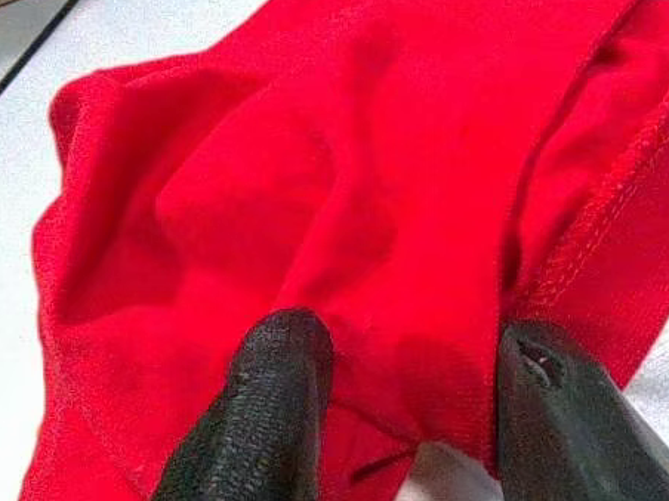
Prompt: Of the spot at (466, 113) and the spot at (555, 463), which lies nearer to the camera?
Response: spot at (555, 463)

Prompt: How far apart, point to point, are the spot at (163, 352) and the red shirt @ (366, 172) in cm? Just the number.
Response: 5.4

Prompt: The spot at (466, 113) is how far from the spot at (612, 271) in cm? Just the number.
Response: 4.1

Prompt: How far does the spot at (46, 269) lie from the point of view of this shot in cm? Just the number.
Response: 13.7

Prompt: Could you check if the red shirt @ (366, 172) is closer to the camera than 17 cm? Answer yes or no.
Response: yes

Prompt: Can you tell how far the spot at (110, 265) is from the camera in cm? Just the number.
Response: 13.6

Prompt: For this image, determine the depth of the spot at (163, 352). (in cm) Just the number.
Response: 12.0

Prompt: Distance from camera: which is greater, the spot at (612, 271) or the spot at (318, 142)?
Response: spot at (318, 142)

